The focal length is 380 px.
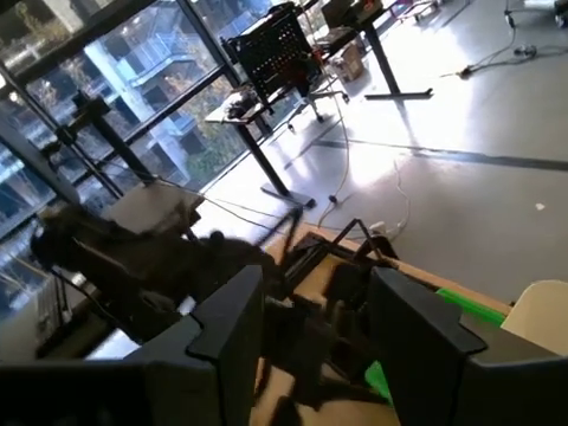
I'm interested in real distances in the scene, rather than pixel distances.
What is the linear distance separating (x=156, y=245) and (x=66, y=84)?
363.0cm

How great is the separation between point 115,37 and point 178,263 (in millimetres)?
3726

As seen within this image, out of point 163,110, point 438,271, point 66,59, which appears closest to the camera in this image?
point 438,271

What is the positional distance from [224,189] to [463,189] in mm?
2366

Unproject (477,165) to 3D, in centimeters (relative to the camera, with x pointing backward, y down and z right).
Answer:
(-230.9, -28.8, 116.4)

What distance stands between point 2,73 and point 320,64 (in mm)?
2558

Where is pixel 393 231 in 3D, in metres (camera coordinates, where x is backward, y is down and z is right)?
(-2.258, 0.108, 0.642)

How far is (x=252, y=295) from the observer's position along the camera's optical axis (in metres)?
0.084

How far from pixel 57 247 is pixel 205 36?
372.7 cm

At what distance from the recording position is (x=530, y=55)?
9.578 ft

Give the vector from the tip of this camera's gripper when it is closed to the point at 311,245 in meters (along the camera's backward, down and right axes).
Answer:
(-0.780, 0.056, 0.054)

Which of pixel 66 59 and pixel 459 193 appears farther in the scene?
pixel 66 59

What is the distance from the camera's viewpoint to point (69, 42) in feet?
10.797

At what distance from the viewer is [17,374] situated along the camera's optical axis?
0.034 metres

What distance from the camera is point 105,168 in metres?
3.220

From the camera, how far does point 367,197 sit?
8.697 feet

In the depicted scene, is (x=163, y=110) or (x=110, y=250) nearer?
(x=110, y=250)

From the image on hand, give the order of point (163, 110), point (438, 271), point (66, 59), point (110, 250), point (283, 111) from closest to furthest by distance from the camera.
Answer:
point (110, 250), point (438, 271), point (66, 59), point (163, 110), point (283, 111)

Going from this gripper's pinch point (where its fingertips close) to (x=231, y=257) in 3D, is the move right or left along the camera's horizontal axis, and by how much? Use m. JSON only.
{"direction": "left", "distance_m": 0.061}

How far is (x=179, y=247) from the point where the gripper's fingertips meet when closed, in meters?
0.326

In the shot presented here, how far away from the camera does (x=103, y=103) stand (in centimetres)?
123.5

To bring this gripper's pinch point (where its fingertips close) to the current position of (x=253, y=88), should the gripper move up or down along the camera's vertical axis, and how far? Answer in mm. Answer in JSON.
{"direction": "up", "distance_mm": 822}

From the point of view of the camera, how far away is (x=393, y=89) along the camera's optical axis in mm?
3538

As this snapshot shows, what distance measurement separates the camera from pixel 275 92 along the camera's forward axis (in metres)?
2.485

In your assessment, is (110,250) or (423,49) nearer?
(110,250)

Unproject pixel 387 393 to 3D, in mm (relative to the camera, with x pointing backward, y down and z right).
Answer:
(-447, 211, 121)

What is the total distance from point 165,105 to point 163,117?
0.116 meters
